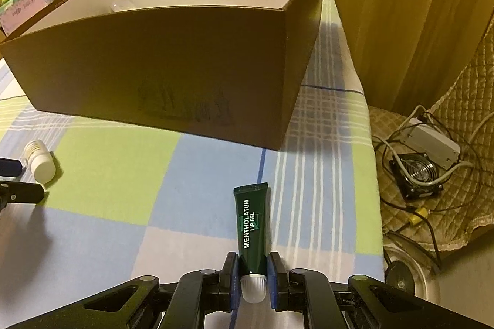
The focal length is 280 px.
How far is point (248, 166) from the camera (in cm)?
21.2
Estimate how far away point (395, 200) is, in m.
0.549
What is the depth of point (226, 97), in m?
0.184
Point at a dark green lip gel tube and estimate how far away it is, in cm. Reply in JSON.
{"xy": [251, 223], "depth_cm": 17.1}
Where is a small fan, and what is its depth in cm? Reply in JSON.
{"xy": [418, 171], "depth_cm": 54.8}
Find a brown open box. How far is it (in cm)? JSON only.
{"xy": [165, 77], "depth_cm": 18.2}
